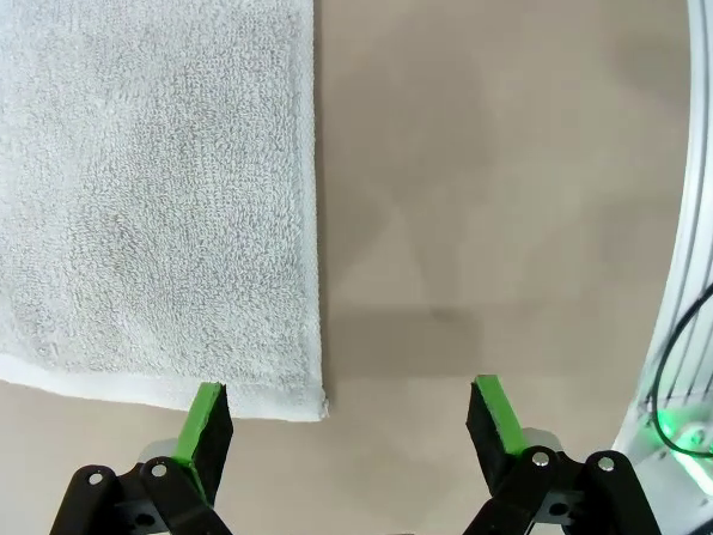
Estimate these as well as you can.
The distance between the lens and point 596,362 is 7 inches.
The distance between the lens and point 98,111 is 5 inches.
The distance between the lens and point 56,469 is 8 inches.
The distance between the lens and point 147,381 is 7 inches.
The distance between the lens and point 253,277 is 6 inches.
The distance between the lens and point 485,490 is 8 inches.
